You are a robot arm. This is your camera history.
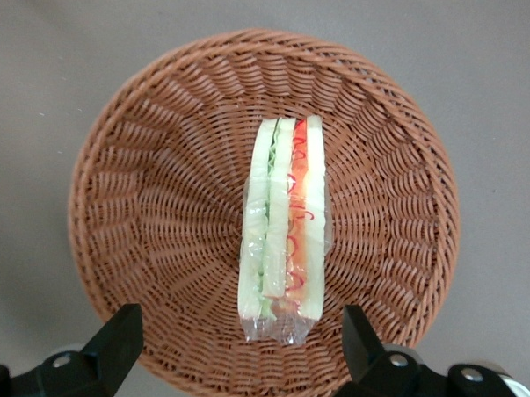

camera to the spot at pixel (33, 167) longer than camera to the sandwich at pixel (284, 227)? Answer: yep
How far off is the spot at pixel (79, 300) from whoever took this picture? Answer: 13.2 inches or so.
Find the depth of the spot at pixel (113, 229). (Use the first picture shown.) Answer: Maybe 11.4 inches.
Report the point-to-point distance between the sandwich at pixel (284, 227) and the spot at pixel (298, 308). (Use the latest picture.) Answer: Close to 1.7 inches.
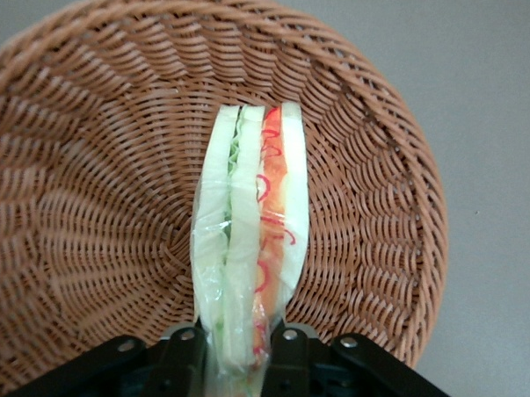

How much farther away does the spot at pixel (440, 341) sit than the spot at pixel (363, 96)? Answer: 3.3 inches behind.
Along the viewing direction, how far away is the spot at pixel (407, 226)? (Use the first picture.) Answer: Roughly 10.6 inches from the viewpoint.
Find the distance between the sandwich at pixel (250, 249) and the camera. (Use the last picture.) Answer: Around 5.7 inches.
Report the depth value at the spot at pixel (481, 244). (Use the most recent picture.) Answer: 10.1 inches or so.
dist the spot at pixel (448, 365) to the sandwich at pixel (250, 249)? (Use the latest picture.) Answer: Around 8.9 inches.
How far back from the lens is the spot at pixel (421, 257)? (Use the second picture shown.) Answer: Somewhere near 7.7 inches.
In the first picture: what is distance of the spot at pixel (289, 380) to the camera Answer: 11.3 inches from the camera.
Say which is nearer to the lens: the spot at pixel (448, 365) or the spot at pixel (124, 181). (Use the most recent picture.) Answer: Looks like the spot at pixel (124, 181).
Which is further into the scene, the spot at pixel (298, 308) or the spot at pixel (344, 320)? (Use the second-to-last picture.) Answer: The spot at pixel (298, 308) is the more distant one.
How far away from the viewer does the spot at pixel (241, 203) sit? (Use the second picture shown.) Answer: Maybe 5.9 inches.
